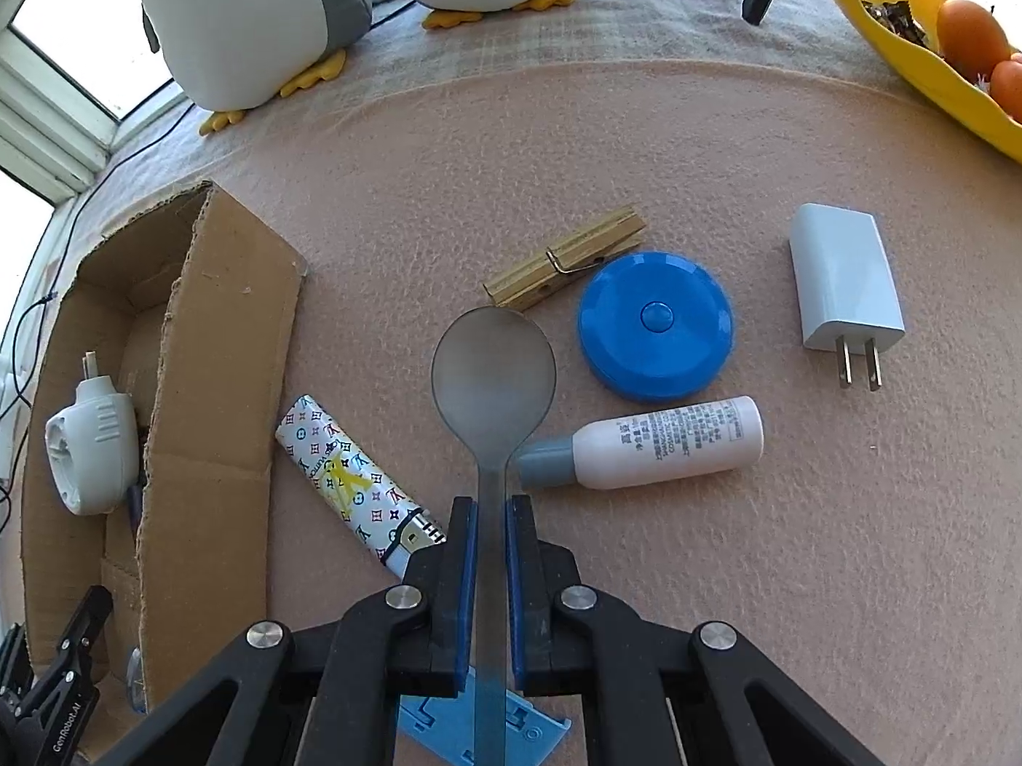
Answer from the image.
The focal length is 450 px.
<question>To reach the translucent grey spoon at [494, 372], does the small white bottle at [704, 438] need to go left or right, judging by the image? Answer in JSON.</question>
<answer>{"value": "left"}</answer>
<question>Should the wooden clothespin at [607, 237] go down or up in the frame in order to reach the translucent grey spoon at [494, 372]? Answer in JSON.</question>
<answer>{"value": "down"}</answer>
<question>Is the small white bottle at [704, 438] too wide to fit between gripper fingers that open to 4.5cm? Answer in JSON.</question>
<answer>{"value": false}</answer>
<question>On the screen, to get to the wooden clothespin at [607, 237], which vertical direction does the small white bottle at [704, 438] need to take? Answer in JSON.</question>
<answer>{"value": "up"}</answer>
